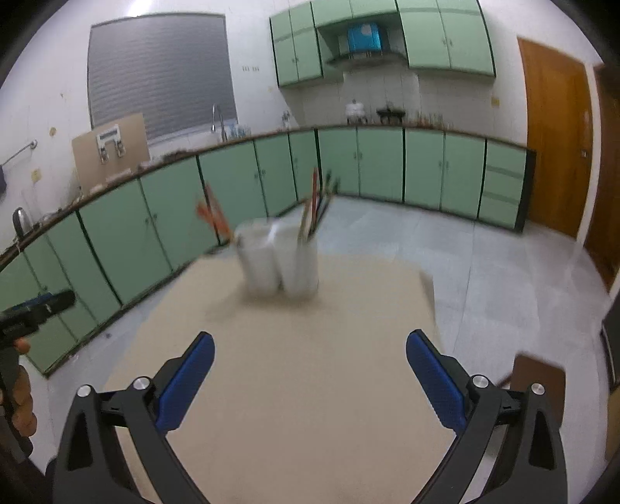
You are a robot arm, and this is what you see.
Give me the direct distance from point 440,281 to the holder at 281,262. Answer in inches. Answer in JSON.
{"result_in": 42.8}
Compare point 153,330 with point 463,251: which one is closer to the camera? Answer in JSON.
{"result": "point 153,330"}
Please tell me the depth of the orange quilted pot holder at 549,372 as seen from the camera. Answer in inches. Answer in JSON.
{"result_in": null}
